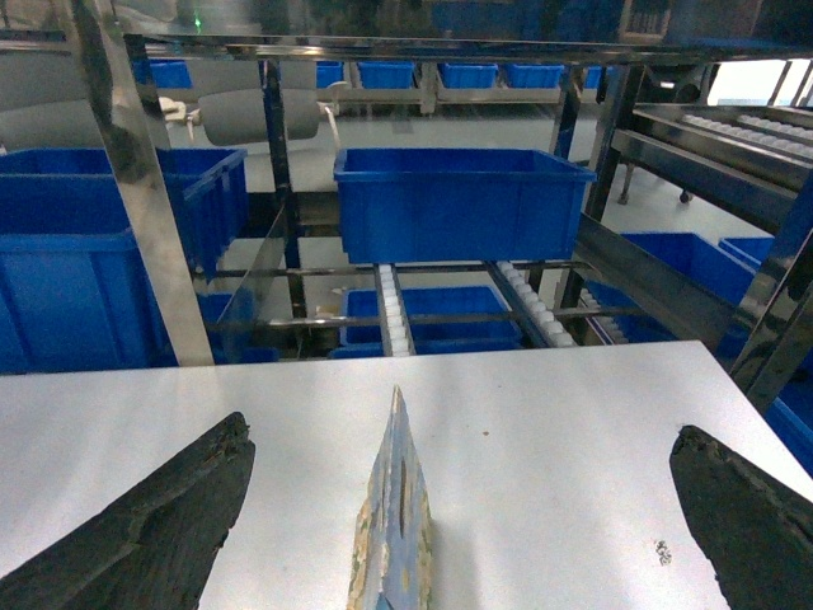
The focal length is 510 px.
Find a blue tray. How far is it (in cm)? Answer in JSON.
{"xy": [501, 210], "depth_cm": 92.5}
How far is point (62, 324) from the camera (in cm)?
55.8
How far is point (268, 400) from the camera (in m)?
0.489
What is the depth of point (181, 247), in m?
0.443
